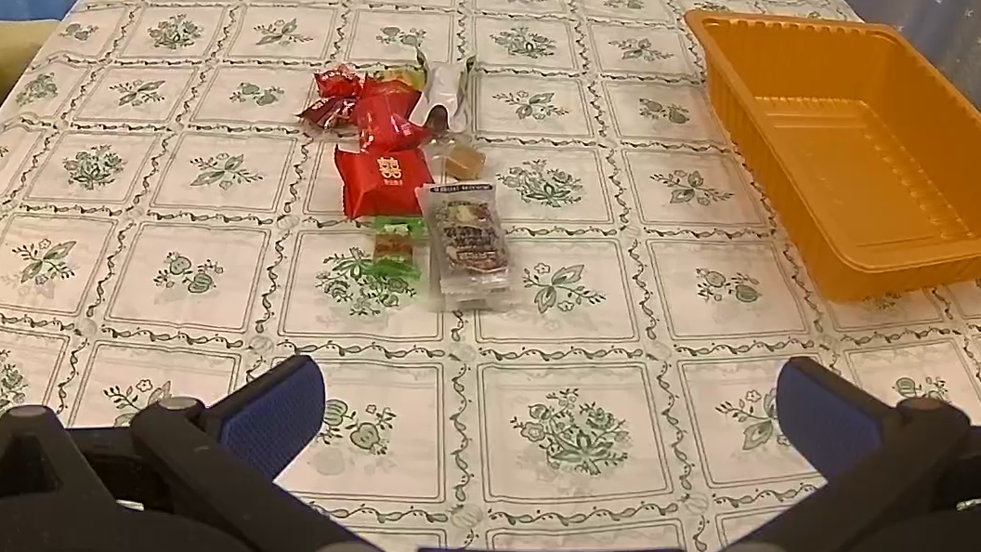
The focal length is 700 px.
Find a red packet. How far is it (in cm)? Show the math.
Pixel: (375, 182)
Opposite edges: (382, 154), (385, 215)
Size in the image = √((385 - 382)² + (215 - 154)²) = 61 px
True size ≈ 3.5 cm
Distance = focal length · true size / size in the image = 700 · 3.5 / 61 = 40.2 cm
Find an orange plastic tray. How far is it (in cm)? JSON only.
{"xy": [892, 187], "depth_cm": 48.7}
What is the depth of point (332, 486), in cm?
27.1
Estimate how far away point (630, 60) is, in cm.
56.6
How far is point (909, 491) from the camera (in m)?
0.071
